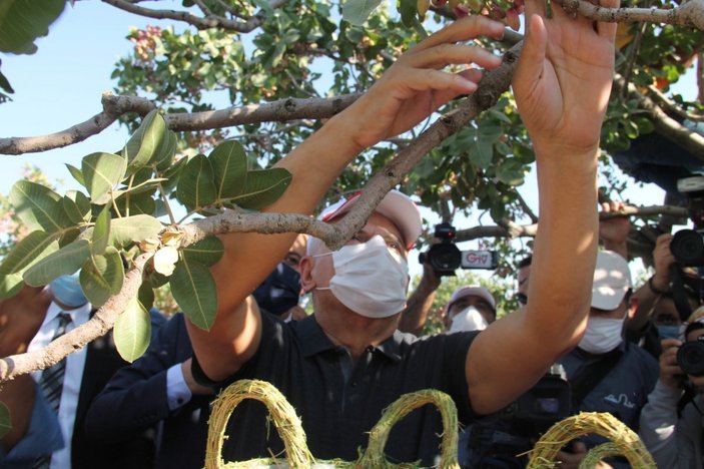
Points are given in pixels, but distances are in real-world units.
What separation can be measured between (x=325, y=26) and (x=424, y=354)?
9.42 ft

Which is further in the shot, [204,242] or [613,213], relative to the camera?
[613,213]

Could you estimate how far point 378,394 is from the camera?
7.03 ft

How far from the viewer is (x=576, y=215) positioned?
1791mm

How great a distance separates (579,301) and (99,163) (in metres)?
1.23

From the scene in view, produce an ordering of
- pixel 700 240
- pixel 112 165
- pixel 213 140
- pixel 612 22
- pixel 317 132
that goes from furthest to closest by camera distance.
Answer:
pixel 213 140 → pixel 700 240 → pixel 317 132 → pixel 612 22 → pixel 112 165

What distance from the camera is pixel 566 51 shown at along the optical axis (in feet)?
5.36

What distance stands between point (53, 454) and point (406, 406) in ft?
5.25

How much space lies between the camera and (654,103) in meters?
4.20

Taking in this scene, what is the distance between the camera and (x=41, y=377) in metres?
2.75

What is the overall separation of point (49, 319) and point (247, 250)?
4.51 feet

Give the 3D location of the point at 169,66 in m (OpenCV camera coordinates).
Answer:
(-1.25, -1.15, 5.29)

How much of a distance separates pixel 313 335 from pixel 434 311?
8195 mm

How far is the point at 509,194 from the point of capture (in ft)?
14.0

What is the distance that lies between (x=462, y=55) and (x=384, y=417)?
0.78 m

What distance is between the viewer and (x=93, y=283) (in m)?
1.04

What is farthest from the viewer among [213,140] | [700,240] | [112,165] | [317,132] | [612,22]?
[213,140]

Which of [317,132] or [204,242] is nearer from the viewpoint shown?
[204,242]

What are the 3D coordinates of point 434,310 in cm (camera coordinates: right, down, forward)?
(112, 103, 1053)

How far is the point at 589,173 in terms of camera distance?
1748 mm

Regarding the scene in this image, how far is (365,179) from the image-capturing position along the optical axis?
5.61m

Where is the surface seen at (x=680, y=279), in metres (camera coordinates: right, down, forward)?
(1.56, 0.21, 3.66)

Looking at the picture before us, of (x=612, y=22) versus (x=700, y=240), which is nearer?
(x=612, y=22)
